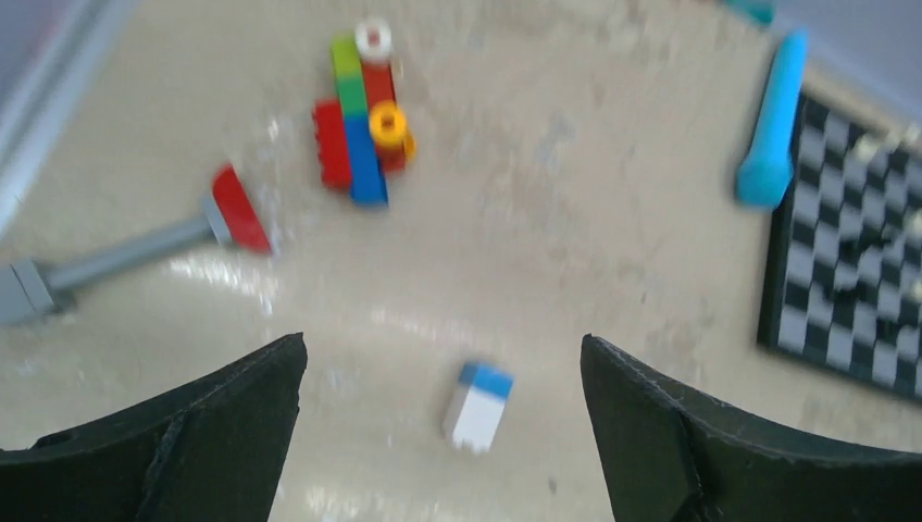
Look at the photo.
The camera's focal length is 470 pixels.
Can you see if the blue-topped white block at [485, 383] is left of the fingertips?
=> no
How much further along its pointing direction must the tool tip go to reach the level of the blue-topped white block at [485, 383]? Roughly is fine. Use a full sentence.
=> Measured along the approach axis, the fingertips are short of the blue-topped white block at [485, 383] by 4 inches.
